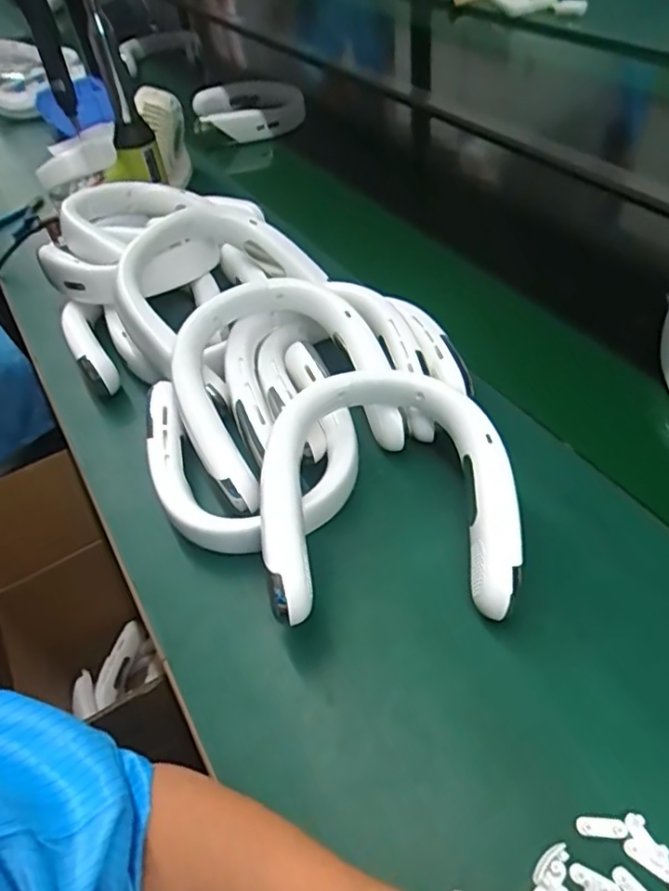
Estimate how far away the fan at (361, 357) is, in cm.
56.6
